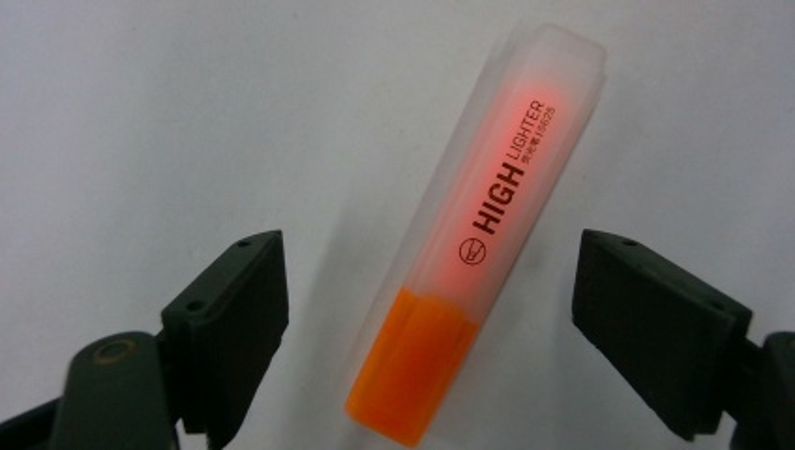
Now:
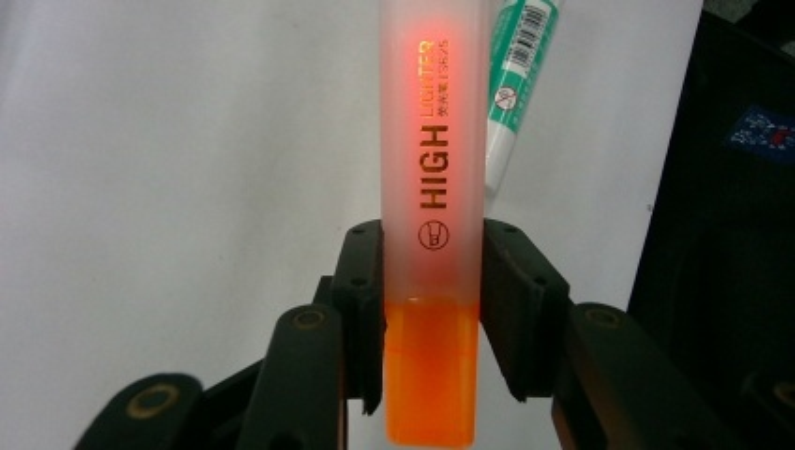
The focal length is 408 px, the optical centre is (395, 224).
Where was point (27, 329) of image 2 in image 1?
[47, 80]
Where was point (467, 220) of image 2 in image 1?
moved
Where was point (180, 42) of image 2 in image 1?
out of view
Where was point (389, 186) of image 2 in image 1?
moved
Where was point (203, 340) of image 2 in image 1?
[252, 126]
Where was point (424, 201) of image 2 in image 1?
moved
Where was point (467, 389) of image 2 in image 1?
moved
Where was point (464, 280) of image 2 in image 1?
moved
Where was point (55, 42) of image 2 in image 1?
out of view
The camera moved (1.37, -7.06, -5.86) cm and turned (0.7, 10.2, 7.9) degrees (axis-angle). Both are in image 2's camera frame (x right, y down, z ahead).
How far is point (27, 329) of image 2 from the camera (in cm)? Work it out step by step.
Same point in image 1: (47, 80)
Lens distortion: small
Without the rotation = (47, 80) rotated by (-0.7, -10.2, -7.9) degrees = (-122, 121)
Disparity in y = 121 - 329 = -208 px
Pixels from centre = 121 - 224 = -103 px
Depth = (focal length · move down - pixels from centre · move ahead) / disparity = (408 · (-7.06) - (-103) · (-5.86)) / (-208) = (-2880.48 - 603.58) / (-208) = -3484.06 / (-208) = 16.8 cm
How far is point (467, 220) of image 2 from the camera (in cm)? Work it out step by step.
Same point in image 1: it moved, so can't triangulate
Depth by eye ≈ 7.9 cm
